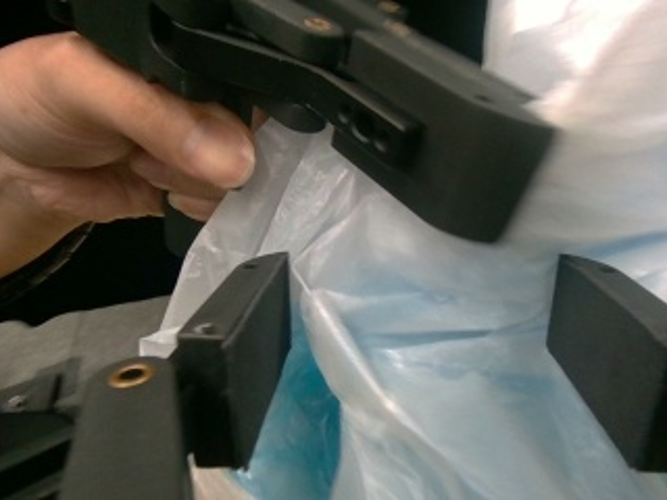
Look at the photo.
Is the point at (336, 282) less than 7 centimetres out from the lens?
No.

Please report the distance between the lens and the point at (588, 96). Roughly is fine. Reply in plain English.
Around 11 centimetres.

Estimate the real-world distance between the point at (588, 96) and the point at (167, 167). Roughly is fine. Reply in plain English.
Looks like 14 centimetres.

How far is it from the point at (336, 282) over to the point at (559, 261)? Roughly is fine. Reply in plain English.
Straight line: 5 centimetres.

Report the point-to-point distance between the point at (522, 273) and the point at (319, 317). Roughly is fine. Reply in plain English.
Looks like 5 centimetres.

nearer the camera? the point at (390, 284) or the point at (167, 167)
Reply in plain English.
The point at (390, 284), it seems.

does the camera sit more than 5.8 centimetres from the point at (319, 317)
Yes.

